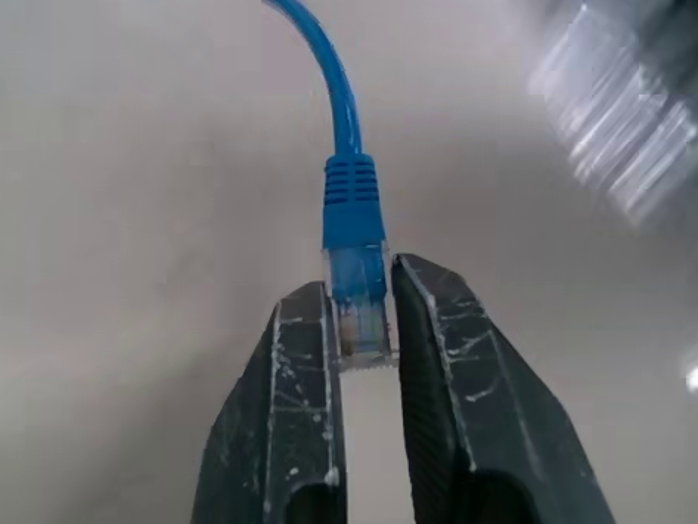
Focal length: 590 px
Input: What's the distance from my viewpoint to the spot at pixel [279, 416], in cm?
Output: 6.4 cm
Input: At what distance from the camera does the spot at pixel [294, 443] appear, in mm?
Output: 61 mm
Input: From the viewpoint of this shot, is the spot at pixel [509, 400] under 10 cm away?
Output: Yes
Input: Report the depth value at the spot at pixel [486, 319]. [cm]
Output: 7.7 cm
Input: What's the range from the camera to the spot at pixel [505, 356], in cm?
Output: 7.1 cm
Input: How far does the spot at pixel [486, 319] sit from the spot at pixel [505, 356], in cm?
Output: 0.7 cm
